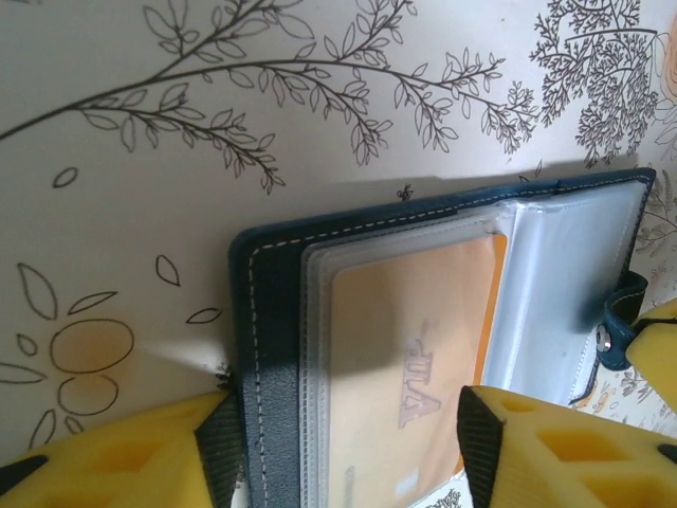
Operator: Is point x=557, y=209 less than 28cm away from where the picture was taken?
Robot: yes
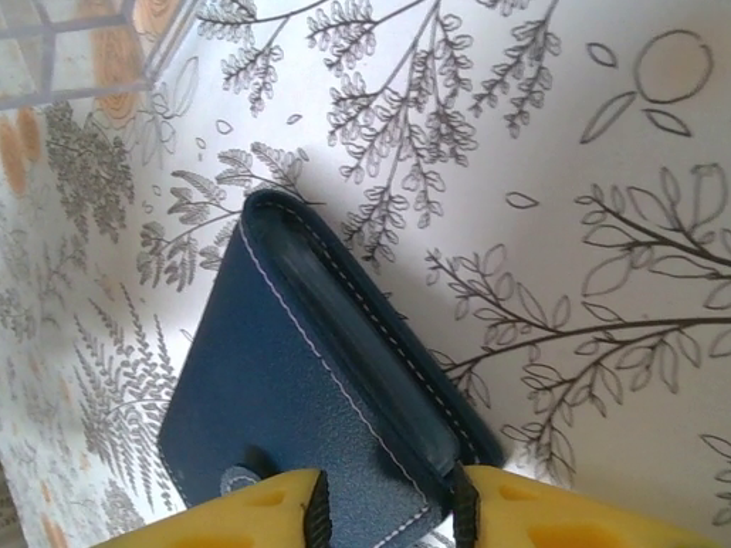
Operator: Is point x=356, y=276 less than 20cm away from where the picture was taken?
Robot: yes
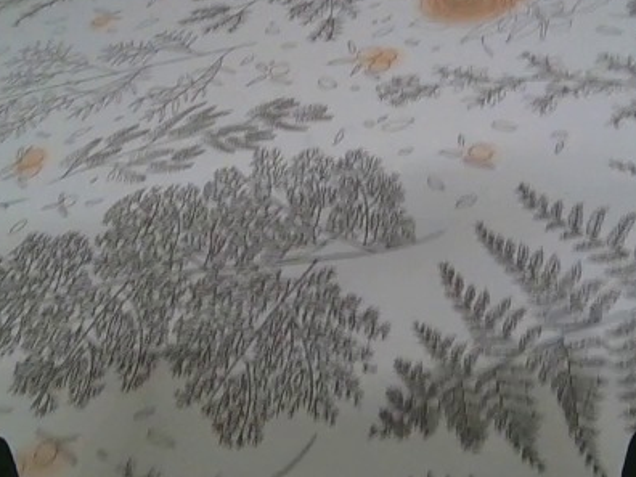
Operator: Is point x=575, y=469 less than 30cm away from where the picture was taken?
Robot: yes
